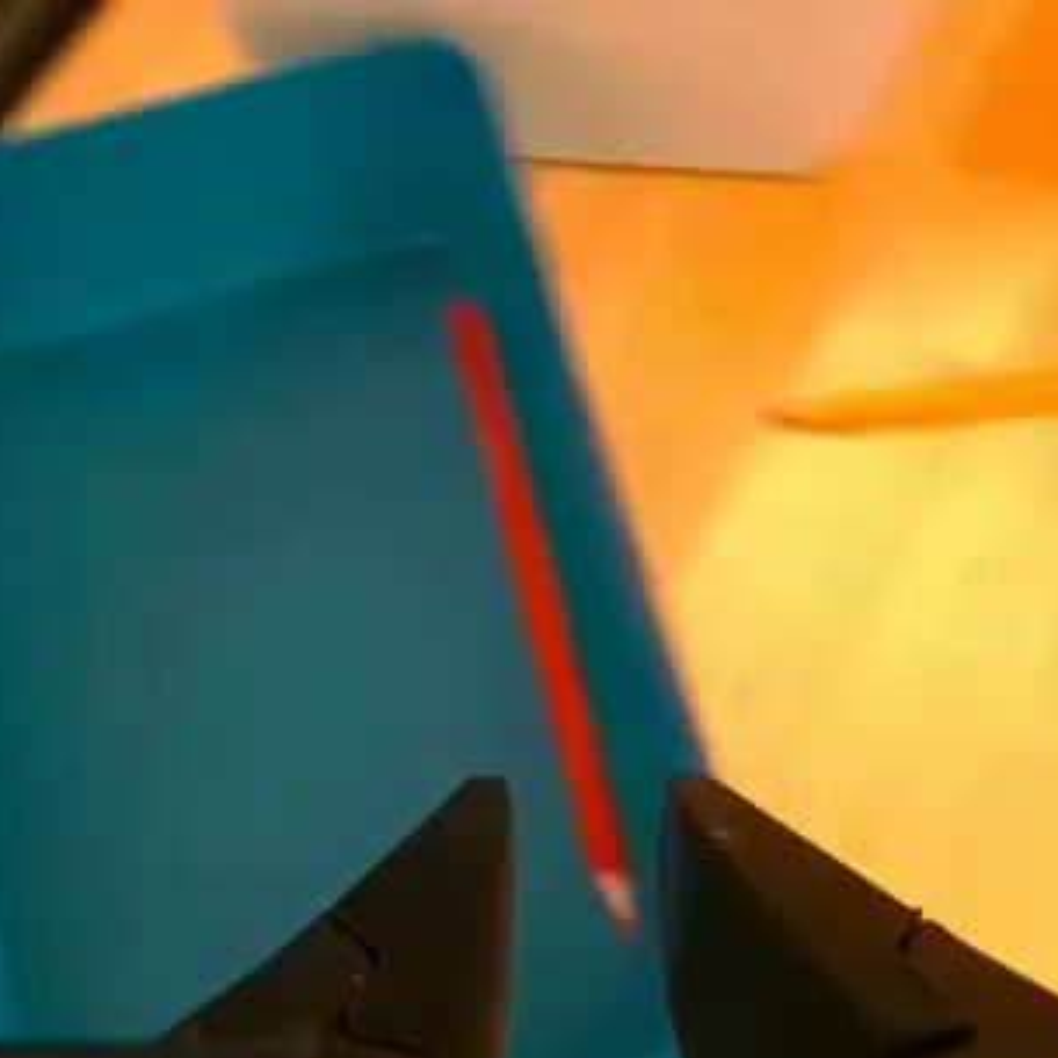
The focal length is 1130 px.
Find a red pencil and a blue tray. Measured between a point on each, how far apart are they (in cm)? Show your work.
Red pencil: at (534, 572), depth ≈ 29.6 cm
Blue tray: at (147, 659), depth ≈ 29.2 cm
Gap in the image plane ≈ 10.3 cm
Depth gap = 29.6 − 29.2 = 0.4 cm
Distance = √(gap in the image plane² + depth gap²) = √(10.3² + 0.4²) = 10.3 cm
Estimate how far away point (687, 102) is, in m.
0.294
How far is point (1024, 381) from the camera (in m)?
0.308
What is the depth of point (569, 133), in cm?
31.2
